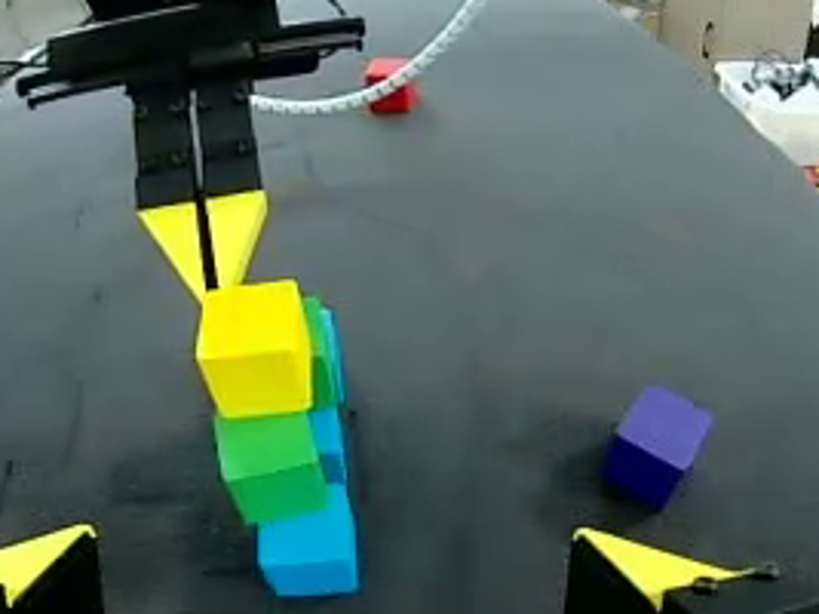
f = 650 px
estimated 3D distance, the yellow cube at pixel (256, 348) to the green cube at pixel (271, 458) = 3.5 cm.
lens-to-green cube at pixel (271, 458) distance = 19.4 cm.
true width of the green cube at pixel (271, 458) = 3.0 cm.
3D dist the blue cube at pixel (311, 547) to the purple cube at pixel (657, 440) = 13.0 cm.
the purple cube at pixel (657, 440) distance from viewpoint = 21.2 cm.
